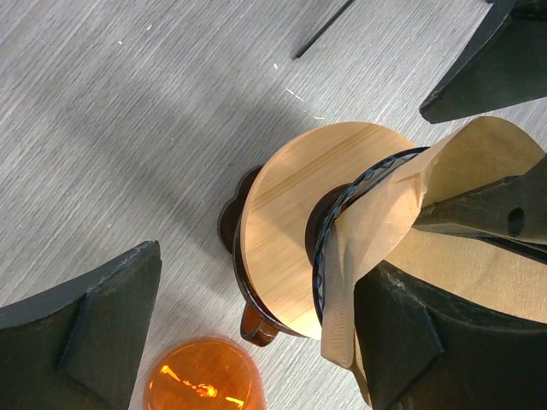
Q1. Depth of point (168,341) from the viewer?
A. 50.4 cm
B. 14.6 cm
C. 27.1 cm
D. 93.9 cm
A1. C

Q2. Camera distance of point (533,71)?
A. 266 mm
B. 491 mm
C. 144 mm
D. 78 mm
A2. C

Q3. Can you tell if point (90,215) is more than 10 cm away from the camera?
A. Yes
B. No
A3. A

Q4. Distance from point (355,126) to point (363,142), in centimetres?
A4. 0.9 cm

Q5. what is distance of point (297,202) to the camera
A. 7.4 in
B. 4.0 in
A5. A

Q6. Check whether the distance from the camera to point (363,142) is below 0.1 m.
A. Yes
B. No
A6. B

